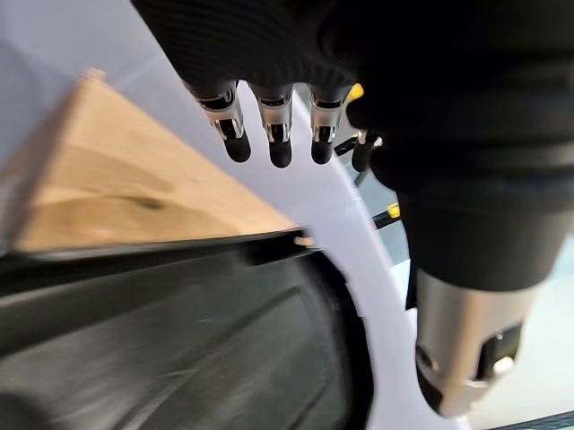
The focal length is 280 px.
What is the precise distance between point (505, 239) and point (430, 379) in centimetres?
5.5

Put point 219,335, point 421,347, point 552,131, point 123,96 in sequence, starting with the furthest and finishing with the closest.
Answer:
point 123,96 > point 219,335 > point 421,347 > point 552,131

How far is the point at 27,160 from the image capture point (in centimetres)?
15.3

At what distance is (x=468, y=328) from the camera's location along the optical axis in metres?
0.07

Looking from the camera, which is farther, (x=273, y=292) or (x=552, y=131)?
(x=273, y=292)

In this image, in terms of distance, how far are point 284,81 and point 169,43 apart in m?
0.03

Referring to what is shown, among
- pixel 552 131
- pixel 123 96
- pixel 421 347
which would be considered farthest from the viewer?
pixel 123 96

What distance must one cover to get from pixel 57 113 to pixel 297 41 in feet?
0.64

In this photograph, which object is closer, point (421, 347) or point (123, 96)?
point (421, 347)

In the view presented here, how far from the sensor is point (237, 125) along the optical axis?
145 mm

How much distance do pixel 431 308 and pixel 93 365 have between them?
123 mm

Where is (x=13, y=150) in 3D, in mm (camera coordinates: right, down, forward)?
(-173, -50, 172)

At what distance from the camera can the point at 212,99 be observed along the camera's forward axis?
12.0 centimetres

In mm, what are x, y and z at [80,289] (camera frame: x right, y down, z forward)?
(-87, 24, 115)

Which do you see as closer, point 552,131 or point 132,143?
point 552,131

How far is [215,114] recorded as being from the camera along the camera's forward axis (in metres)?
0.13

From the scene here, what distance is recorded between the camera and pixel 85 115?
17.7cm

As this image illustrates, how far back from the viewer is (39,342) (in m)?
0.10

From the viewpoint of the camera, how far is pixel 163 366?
0.13m

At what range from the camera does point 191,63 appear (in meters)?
0.08

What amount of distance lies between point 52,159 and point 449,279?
0.640 feet

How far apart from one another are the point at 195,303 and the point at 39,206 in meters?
0.09

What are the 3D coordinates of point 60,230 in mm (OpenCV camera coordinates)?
(-117, 0, 141)
